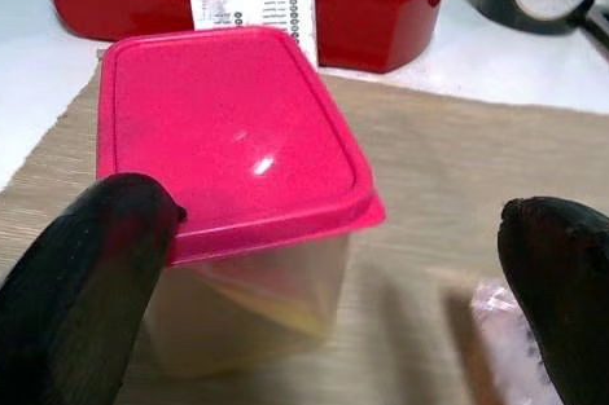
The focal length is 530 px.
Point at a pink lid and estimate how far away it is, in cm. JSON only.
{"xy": [224, 114], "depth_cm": 13.9}
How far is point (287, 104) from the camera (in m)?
0.145
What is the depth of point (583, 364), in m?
0.075
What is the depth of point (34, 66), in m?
0.268
